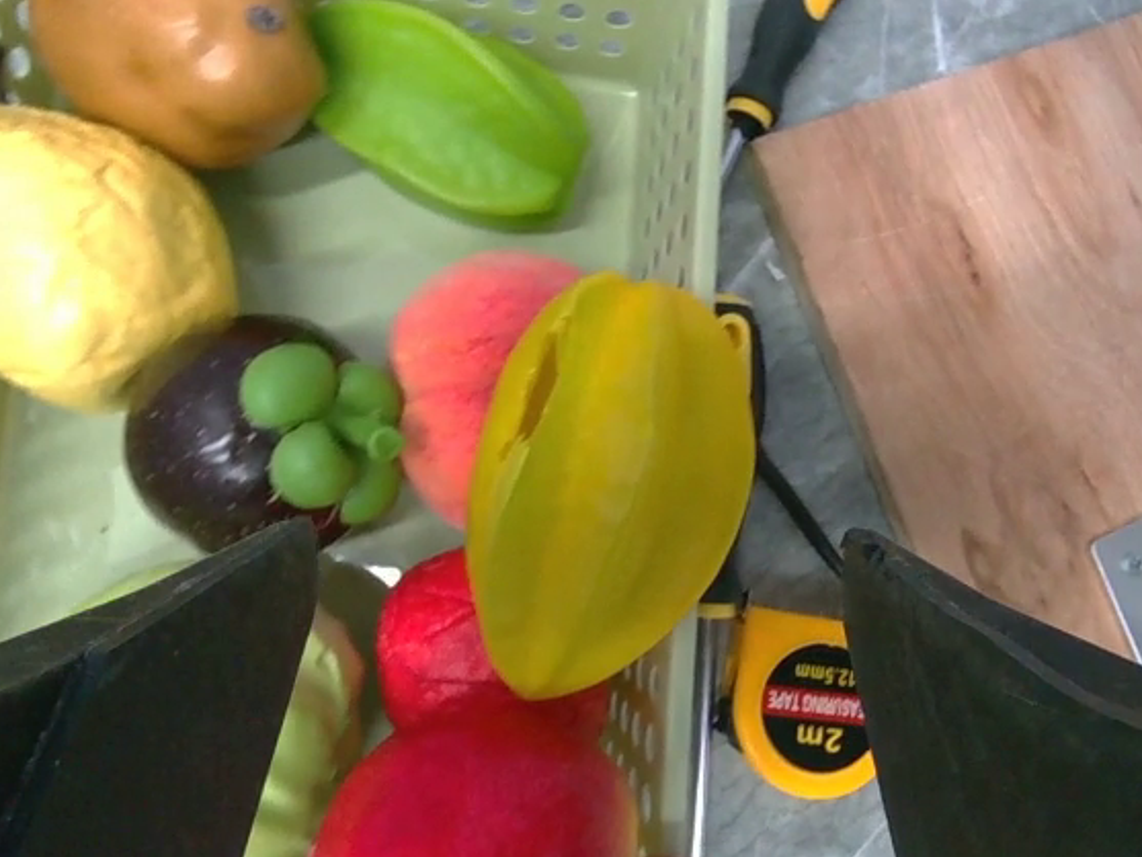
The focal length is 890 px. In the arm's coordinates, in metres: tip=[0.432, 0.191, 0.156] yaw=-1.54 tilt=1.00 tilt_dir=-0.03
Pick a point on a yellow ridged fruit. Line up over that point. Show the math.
Yellow ridged fruit: pixel (612, 480)
Going straight down, the gripper lands at: (563, 547)
Gap right in the picture ≈ 0.009 m
Gap up in the picture ≈ 0.013 m
Picture right, in the arm's axes = (cos(yaw), sin(yaw)) = (cos(-1.54), sin(-1.54)) = (0.031, -1.000)
Picture up, in the arm's axes = (-sin(yaw), cos(yaw)) = (1.000, 0.031)
Move = gap right × picture right + gap up × picture up = 0.009 × (0.031, -1.000) + 0.013 × (1.000, 0.031) = (0.013, -0.009) m
New position = tip + move = (0.432, 0.191) + (0.013, -0.009) = (0.445, 0.182) m
Distance to move = √(0.013² + (-0.009)²) = 0.016 m
Lined up before moving (within 0.02 m)? 0.016 < 0.02, so yes
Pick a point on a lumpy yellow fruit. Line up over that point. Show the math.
Lumpy yellow fruit: pixel (74, 265)
Going straight down, the gripper lands at: (563, 547)
Gap right in the picture ≈ -0.116 m
Gap up in the picture ≈ 0.066 m
Picture right, in the arm's axes = (cos(yaw), sin(yaw)) = (cos(-1.54), sin(-1.54)) = (0.031, -1.000)
Picture up, in the arm's axes = (-sin(yaw), cos(yaw)) = (1.000, 0.031)
Move = gap right × picture right + gap up × picture up = -0.116 × (0.031, -1.000) + 0.066 × (1.000, 0.031) = (0.062, 0.118) m
New position = tip + move = (0.432, 0.191) + (0.062, 0.118) = (0.494, 0.309) m
Distance to move = √(0.062² + 0.118²) = 0.133 m
Lined up before moving (within 0.02 m)? 0.133 ≥ 0.02, so no
